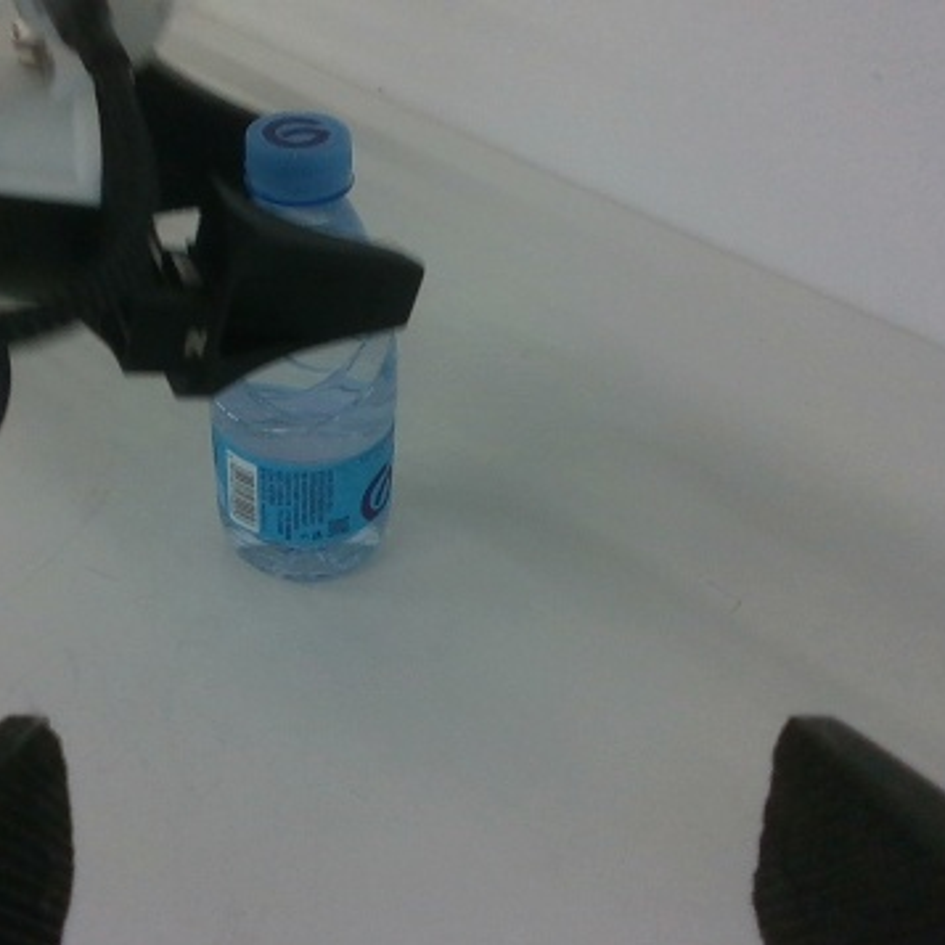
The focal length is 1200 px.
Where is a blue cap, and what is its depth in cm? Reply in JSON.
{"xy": [297, 157], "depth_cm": 33.2}
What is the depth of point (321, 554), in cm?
42.8
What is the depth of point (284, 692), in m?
0.411
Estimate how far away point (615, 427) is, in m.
0.518
